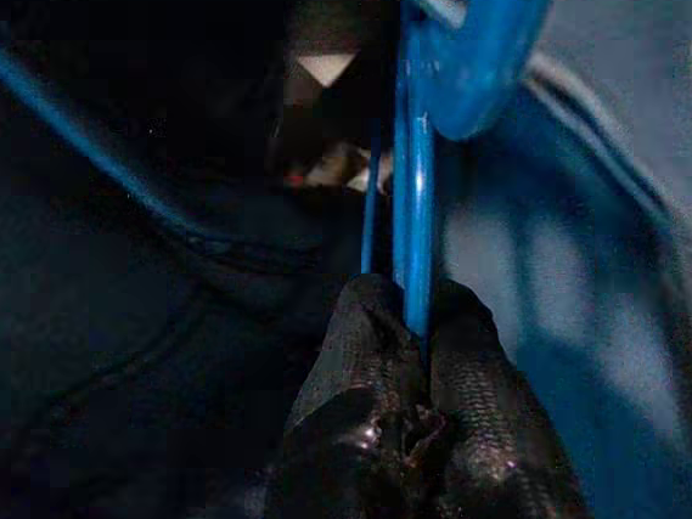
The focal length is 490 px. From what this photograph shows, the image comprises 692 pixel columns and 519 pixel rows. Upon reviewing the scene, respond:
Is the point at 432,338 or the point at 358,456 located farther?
the point at 432,338

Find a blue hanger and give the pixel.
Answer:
[418,206]

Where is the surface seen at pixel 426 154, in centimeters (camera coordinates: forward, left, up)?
(7.5, -1.2, 1.6)

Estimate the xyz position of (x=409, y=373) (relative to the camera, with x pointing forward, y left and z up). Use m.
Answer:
(0.068, -0.009, -0.016)

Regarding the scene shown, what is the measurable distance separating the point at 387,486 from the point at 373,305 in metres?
0.028

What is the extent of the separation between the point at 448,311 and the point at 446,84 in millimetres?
36

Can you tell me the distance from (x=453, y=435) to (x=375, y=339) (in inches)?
0.65

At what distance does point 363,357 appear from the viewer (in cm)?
6.6

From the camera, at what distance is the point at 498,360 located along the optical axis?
0.069 meters

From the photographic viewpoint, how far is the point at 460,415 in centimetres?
6.2

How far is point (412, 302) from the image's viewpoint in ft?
0.249

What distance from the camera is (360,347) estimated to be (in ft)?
0.223

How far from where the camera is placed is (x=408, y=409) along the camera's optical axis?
6.2 centimetres

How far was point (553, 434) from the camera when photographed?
2.40 inches

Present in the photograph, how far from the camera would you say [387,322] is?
7.3 cm
